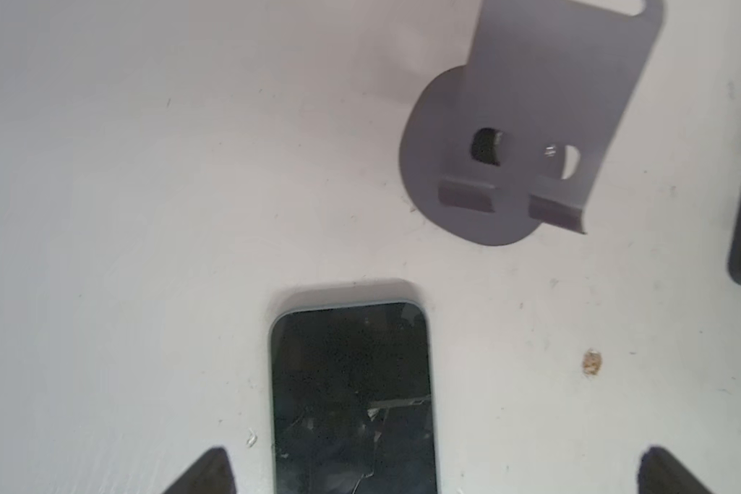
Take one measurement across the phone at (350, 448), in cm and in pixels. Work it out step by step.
Actual size ≈ 7.9 cm
Endpoints: (274, 453), (434, 443)
Apparent size = √((434 - 274)² + (453 - 443)²) = 160 px
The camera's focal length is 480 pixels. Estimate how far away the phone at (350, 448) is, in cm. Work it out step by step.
Depth = focal length · actual size / apparent size = 480 · 7.9 / 160 = 23.7 cm
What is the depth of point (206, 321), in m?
0.25
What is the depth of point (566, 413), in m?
0.26
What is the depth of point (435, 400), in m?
0.25
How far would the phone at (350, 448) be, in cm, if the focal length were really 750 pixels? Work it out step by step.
Depth = focal length · actual size / apparent size = 750 · 7.9 / 160 = 37.0 cm
